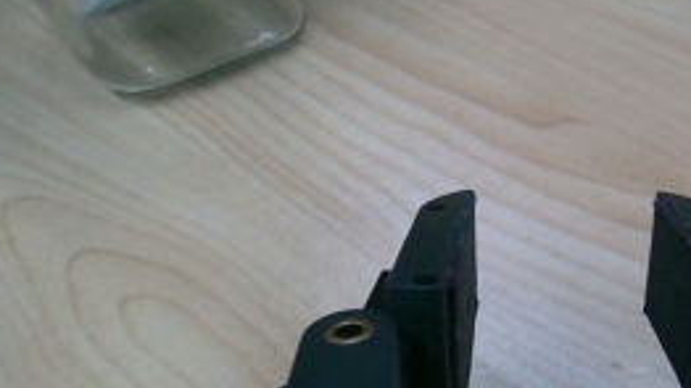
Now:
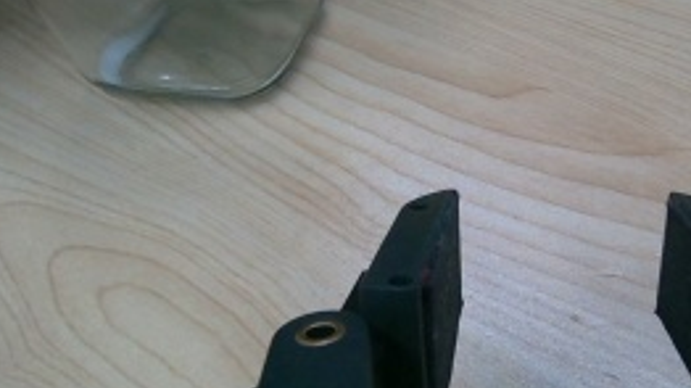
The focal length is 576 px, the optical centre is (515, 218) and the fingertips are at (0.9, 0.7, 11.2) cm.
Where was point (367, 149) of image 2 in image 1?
[405, 170]
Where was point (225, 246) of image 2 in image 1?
[255, 262]
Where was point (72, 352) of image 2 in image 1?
[91, 365]
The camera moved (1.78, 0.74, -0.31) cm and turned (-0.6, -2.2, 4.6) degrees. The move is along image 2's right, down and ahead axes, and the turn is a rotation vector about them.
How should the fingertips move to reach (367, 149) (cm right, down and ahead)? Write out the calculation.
Match in image 1: (405, 170)
Lens distortion: small
Without the rotation = (405, 170) rotated by (0.6, 2.2, -4.6) degrees = (424, 172)
Parallax in x = 424 − 367 = 57 px
Pixels from centre = 424 − 515 = -91 px
Depth = (focal length × move right − pixels from centre × move ahead) / parallax = (576 × 1.78 − (-91) × (-0.31)) / 57 = (1025.28 − 28.21) / 57 = 997.07 / 57 = 17.5 cm
Right of the camera = (x − centre x) × depth / focal length = (367 − 515) × 17.5 / 576 = -4.5 cm
Down from the camera = (y − centre y) × depth / focal length = (149 − 218) × 17.5 / 576 = -2.1 cm
From the fingertips = (right, down, depth) − fingertips = (-4.5, -2.1, 17.5) − (0.9, 0.7, 11.2) = (-5.4, -2.8, 6.3) cm
If I closed now, would that point be between the fingertips? no
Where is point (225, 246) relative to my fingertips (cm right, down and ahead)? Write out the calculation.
Match in image 1: (255, 262)
Lens distortion: small
Without the rotation = (255, 262) rotated by (0.6, 2.2, -4.6) degrees = (285, 275)
Parallax in x = 285 − 225 = 60 px
Pixels from centre = 285 − 515 = -230 px
Depth = (focal length × move right − pixels from centre × move ahead) / parallax = (576 × 1.78 − (-230) × (-0.31)) / 60 = (1025.28 − 71.3) / 60 = 953.98 / 60 = 15.9 cm
Right of the camera = (x − centre x) × depth / focal length = (225 − 515) × 15.9 / 576 = -8.0 cm
Down from the camera = (y − centre y) × depth / focal length = (246 − 218) × 15.9 / 576 = 0.8 cm
From the fingertips = (right, down, depth) − fingertips = (-8.0, 0.8, 15.9) − (0.9, 0.7, 11.2) = (-8.9, 0.1, 4.7) cm
If I closed now, would that point be between the fingertips? no
